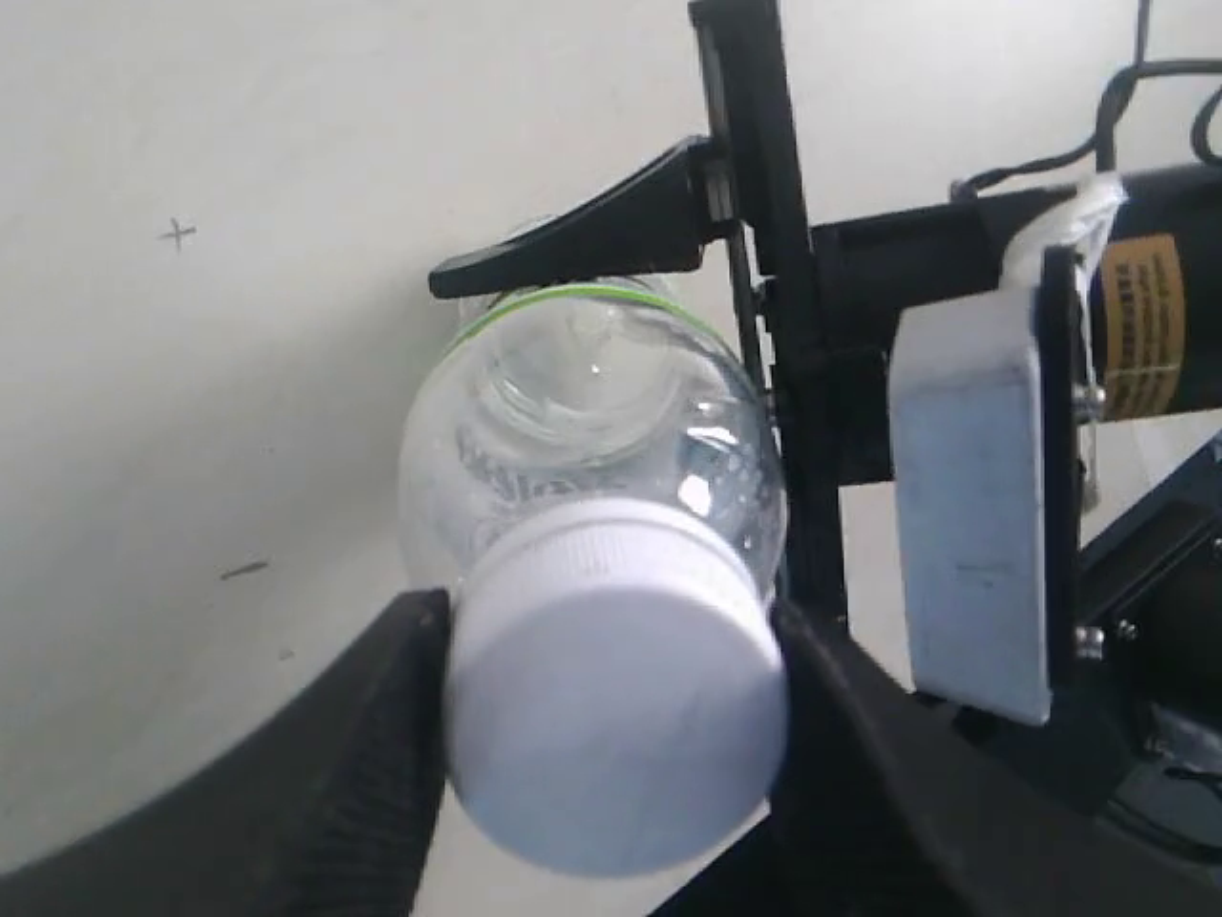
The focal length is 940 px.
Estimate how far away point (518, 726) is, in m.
0.08
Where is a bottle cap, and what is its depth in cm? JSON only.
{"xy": [569, 702], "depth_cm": 8.9}
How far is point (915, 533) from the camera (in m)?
0.17
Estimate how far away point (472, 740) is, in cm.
10.4
